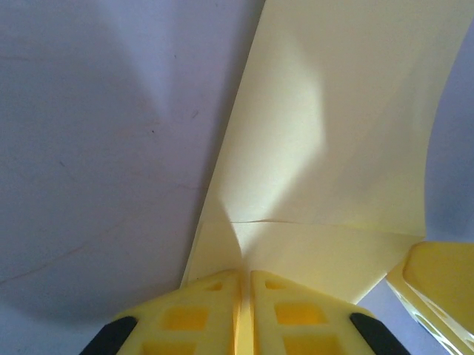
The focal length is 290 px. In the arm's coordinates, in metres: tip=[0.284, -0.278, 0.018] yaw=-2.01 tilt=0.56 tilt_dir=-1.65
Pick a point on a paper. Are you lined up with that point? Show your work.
Paper: at (324, 146)
Going straight down, the gripper lands at: (240, 283)
Gap right in the picture: about 0.031 m
Gap up in the picture: about 0.042 m
Picture right, in the arm's axes = (cos(yaw), sin(yaw)) = (cos(-2.01), sin(-2.01)) = (-0.425, -0.905)
Picture up, in the arm's axes = (-sin(yaw), cos(yaw)) = (0.905, -0.425)
Move = gap right * picture right + gap up * picture up = 0.031 * (-0.425, -0.905) + 0.042 * (0.905, -0.425) = (0.025, -0.046) m
Goal = tip + move = (0.284, -0.278) + (0.025, -0.046) = (0.309, -0.324) m
Length of the move = sqrt(0.025^2 + (-0.046)^2) = 0.052 m
Lined up (within 0.02 m)? 0.052 >= 0.02, so no
